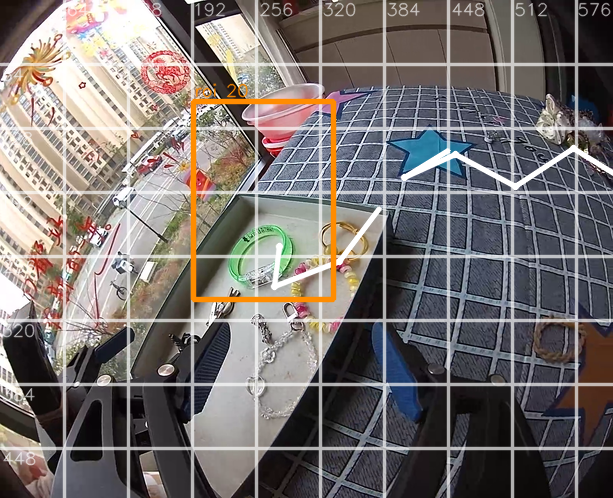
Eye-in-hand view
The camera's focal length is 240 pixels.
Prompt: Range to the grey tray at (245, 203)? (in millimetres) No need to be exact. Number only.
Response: 316

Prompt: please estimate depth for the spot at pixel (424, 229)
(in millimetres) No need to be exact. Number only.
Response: 206

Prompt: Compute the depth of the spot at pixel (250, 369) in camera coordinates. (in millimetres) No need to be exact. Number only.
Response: 201

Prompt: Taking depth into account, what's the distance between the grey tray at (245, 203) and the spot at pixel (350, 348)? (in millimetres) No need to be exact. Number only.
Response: 235

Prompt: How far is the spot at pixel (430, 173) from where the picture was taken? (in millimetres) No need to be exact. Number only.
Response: 237

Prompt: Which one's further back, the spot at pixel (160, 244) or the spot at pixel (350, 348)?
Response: spot at pixel (160, 244)

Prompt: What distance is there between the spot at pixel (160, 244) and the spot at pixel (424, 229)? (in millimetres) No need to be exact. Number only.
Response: 937

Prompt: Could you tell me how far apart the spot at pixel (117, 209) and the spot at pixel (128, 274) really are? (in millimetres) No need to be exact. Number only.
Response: 250

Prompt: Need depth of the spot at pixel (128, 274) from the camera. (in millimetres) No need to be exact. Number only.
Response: 728

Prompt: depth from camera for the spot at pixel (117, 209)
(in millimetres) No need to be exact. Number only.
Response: 656

